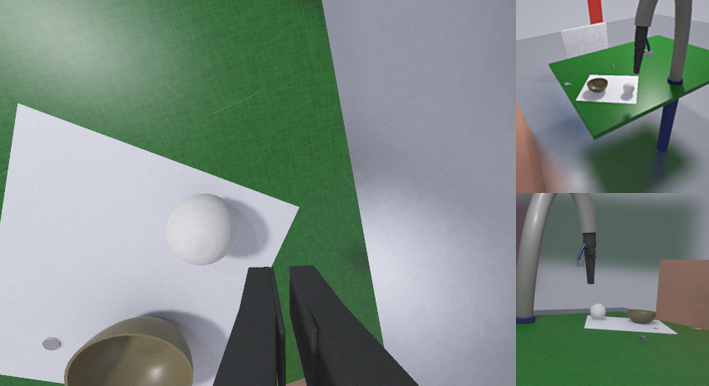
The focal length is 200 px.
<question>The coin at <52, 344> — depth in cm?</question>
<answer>24.4 centimeters</answer>
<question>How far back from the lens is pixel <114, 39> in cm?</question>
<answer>17.5 centimeters</answer>
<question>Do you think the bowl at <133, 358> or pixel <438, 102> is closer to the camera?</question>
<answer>the bowl at <133, 358></answer>
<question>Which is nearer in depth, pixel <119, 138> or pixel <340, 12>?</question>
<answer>pixel <119, 138></answer>
